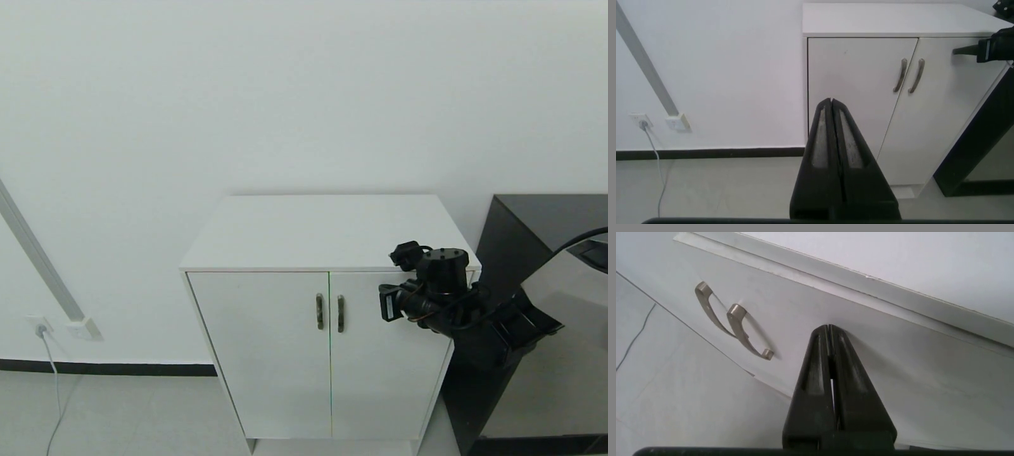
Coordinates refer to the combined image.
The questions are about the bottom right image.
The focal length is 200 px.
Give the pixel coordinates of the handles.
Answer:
(734, 325)

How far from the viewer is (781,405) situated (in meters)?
0.825

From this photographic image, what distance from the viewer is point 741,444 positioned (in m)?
0.787
